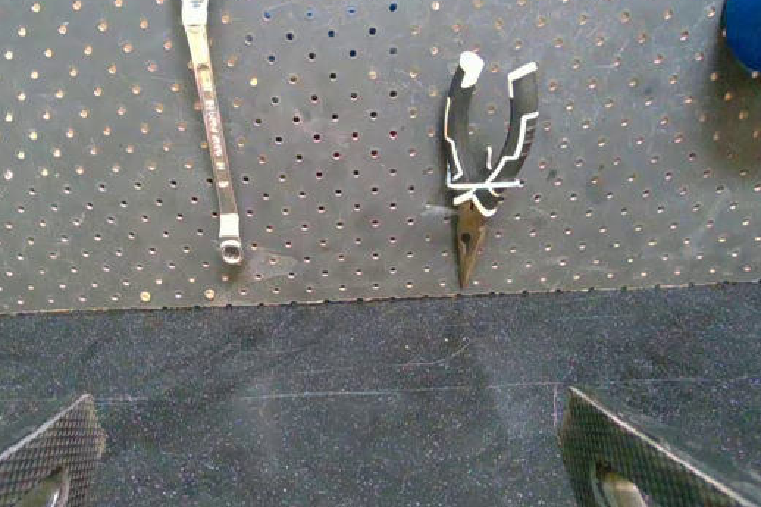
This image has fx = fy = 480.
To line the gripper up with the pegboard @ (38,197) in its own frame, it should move 219 mm left and 50 mm down.
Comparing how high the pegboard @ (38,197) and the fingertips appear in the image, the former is higher.
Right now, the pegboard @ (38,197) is 329 mm from the gripper tips.
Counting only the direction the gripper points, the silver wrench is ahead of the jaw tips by 229 mm.
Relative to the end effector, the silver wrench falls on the left.
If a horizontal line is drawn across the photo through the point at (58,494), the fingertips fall above it.
